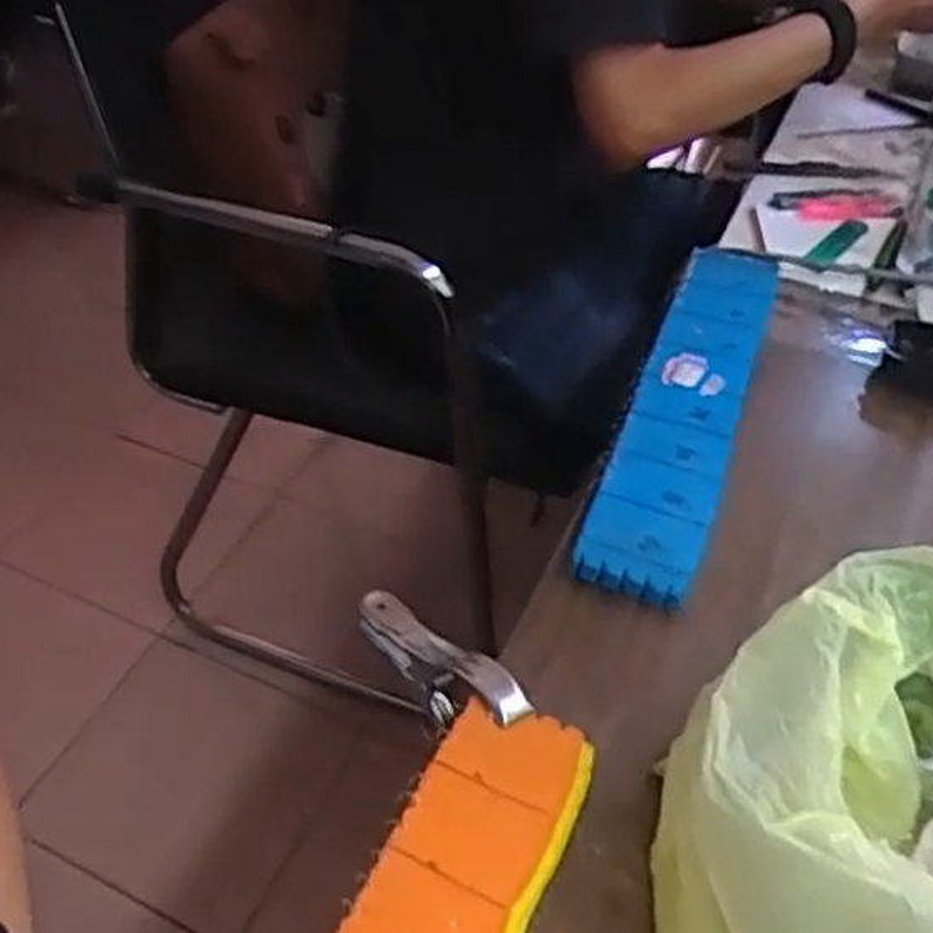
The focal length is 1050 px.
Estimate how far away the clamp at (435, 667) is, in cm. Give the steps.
Endpoints: (360, 601), (533, 711)
Actual size: about 10.0 cm
Size in the image = sqrt((533 - 360)^2 + (711 - 601)^2) = 205 px
Depth = focal length * actual size / size in the image = 1050 * 10.0 / 205 = 51.2 cm
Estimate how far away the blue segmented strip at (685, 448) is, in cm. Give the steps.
Endpoints: (738, 251), (623, 593)
Actual size: about 22.8 cm
Size in the image = sqrt((738 - 623)^2 + (593 - 251)^2) = 361 px
Depth = focal length * actual size / size in the image = 1050 * 22.8 / 361 = 66.3 cm
